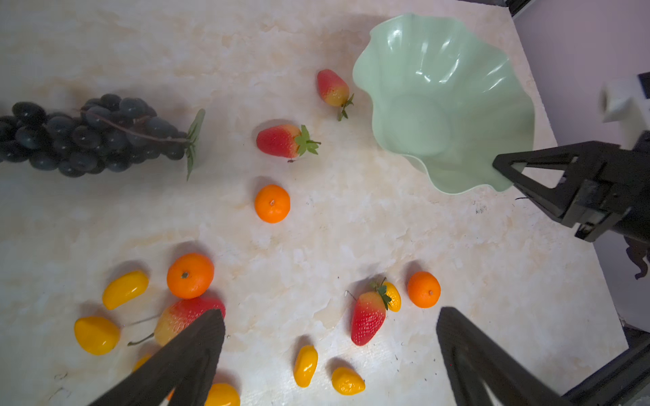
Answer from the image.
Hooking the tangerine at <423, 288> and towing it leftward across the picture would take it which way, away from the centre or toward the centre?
toward the centre

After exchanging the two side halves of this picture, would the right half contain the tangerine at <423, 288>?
no

